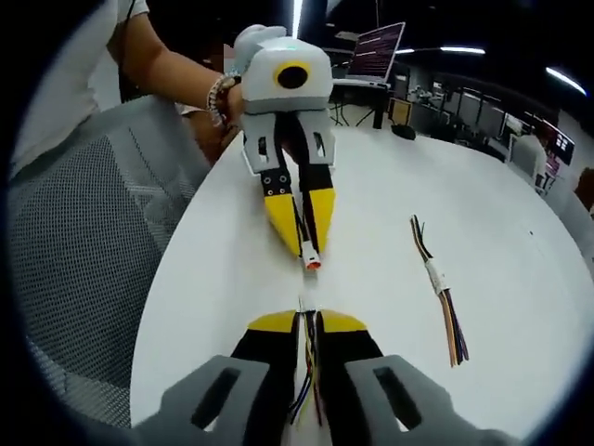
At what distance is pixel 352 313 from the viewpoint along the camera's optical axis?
0.130 meters

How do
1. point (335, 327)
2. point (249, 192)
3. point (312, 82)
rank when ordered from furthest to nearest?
point (249, 192), point (312, 82), point (335, 327)

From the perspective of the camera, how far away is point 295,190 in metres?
0.253

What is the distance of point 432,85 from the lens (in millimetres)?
3209

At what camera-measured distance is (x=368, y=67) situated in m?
0.480

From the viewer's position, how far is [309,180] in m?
0.150

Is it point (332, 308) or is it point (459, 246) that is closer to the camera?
point (332, 308)

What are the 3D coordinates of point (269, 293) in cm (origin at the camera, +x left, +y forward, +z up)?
(2.6, 14.3, -5.0)

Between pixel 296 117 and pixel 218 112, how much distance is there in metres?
0.110

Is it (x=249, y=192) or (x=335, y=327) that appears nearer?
(x=335, y=327)

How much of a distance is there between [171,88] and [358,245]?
34.0 cm

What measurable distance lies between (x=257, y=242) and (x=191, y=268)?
0.069 meters

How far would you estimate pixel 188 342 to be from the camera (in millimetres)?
106

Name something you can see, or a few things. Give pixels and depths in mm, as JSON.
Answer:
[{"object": "socket", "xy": [311, 256], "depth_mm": 144}]

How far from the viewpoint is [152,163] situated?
222 millimetres

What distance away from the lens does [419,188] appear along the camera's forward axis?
268 millimetres

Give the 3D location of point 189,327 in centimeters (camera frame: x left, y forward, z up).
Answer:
(8.5, 11.5, -7.5)

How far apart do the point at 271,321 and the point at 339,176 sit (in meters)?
0.236
